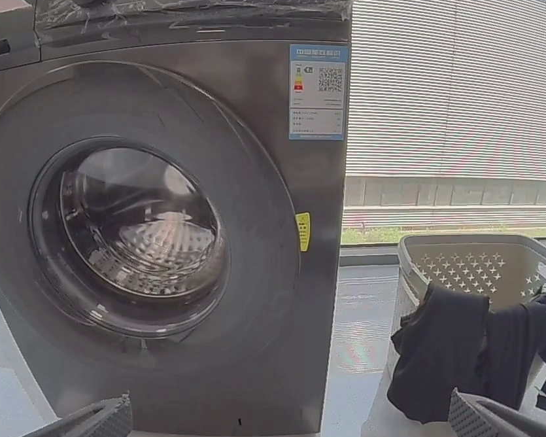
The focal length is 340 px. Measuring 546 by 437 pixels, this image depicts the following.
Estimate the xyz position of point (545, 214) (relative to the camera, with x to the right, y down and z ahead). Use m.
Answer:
(1.308, -0.027, 1.360)

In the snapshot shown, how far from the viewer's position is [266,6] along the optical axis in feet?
1.090

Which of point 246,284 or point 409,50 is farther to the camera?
point 409,50

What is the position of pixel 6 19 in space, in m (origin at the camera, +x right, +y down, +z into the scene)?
(-0.333, -0.251, 0.324)

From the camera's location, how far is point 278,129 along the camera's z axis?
39.4 cm

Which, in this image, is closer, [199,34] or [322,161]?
[199,34]

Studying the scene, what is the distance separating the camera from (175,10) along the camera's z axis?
33.3 cm

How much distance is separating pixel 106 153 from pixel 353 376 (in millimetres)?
736

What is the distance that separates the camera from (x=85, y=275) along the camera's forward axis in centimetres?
52.2

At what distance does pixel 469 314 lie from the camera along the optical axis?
492 mm

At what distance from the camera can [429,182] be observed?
1281 mm

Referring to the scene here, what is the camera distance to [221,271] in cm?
46.3

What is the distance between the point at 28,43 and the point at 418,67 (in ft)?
3.850

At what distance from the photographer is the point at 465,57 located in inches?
42.95

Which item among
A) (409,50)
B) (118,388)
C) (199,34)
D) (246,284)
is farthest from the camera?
(409,50)

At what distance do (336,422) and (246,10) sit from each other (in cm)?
76.4

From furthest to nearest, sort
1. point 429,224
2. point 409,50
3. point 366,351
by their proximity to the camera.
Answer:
1. point 429,224
2. point 409,50
3. point 366,351

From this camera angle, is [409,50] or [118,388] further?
[409,50]

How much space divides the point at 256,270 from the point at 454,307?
13.01 inches

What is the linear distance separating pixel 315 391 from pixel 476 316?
309mm

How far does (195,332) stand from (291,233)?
0.227m

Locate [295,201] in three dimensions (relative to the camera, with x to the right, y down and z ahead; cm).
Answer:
(2.8, -2.1, 42.9)

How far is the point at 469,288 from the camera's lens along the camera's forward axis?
0.778m
